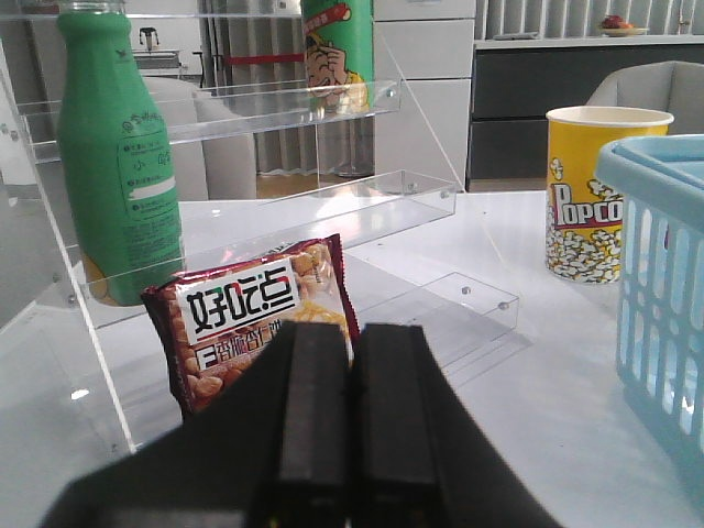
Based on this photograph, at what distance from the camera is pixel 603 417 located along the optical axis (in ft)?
1.289

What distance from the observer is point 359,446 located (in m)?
0.078

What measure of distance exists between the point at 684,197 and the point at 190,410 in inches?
11.84

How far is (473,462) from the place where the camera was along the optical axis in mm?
75

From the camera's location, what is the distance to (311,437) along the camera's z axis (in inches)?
3.11

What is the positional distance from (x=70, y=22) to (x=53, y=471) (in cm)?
28.5

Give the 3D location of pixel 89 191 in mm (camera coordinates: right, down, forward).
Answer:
(-161, -29, 332)

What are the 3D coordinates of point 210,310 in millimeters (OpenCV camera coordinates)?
(-88, 44, 335)

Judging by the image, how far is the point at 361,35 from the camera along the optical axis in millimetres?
501

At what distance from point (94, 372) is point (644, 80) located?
167.7 cm

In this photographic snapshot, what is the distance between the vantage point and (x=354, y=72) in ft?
1.673

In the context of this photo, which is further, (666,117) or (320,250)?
(666,117)

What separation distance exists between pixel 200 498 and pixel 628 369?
40.7 cm

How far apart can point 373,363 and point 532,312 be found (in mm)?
481

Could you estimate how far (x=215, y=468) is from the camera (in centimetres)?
6.8

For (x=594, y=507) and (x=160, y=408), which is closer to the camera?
(x=594, y=507)

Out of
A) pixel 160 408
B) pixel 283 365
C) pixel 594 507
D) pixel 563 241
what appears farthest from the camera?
pixel 563 241

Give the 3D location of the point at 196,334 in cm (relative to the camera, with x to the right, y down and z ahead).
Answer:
(-9.5, 5.8, 32.9)

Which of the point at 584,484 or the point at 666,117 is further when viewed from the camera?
the point at 666,117

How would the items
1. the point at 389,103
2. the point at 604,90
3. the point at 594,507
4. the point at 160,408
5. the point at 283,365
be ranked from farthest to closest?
the point at 604,90 > the point at 389,103 > the point at 160,408 > the point at 594,507 > the point at 283,365

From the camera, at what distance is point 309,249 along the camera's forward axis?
15.07 inches

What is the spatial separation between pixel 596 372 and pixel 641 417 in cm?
6.1

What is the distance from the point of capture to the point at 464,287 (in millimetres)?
591
